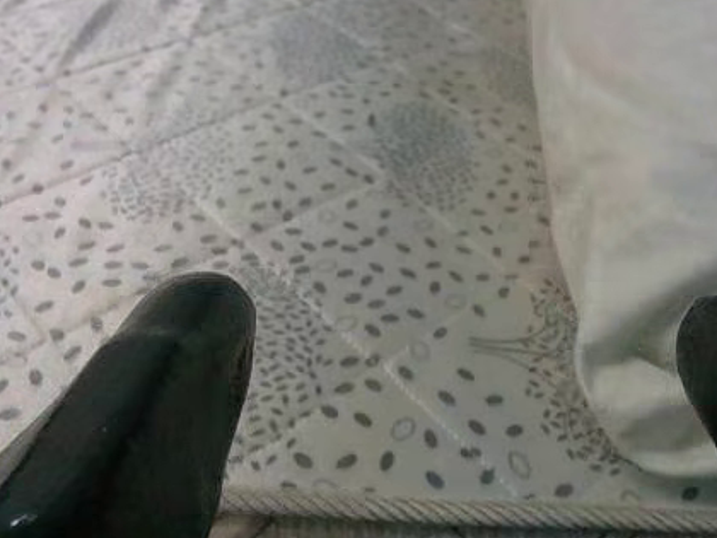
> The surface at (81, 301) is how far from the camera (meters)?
The camera is 0.338 meters from the surface at (81, 301).
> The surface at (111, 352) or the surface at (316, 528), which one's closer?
It's the surface at (111, 352).
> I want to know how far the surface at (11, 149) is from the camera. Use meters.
Close to 0.418 meters.
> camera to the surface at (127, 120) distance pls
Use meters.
Maybe 0.441 meters.
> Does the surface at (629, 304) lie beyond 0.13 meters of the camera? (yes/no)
Yes
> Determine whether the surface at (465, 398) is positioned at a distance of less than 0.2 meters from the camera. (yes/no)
No
